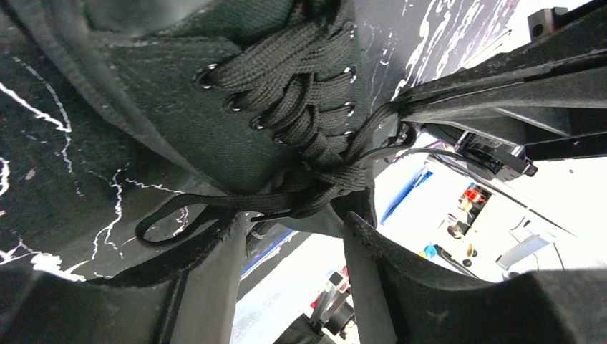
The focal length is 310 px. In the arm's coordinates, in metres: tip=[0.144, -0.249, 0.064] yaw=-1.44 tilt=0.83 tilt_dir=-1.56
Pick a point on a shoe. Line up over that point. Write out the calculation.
Shoe: pixel (224, 78)
Where the gripper would land: (292, 211)
Gap right in the image ≈ -0.015 m
Gap up in the image ≈ 0.082 m
Image right, in the arm's axes = (cos(yaw), sin(yaw)) = (cos(-1.44), sin(-1.44)) = (0.130, -0.991)
Image up, in the arm's axes = (-sin(yaw), cos(yaw)) = (0.991, 0.130)
Move = gap right · image right + gap up · image up = -0.015 · (0.130, -0.991) + 0.082 · (0.991, 0.130) = (0.079, 0.026) m
New position = tip + move = (0.144, -0.249) + (0.079, 0.026) = (0.223, -0.223) m
Length of the move = √(0.079² + 0.026²) = 0.083 m
Lined up before moving (within 0.02 m)? 0.083 ≥ 0.02, so no
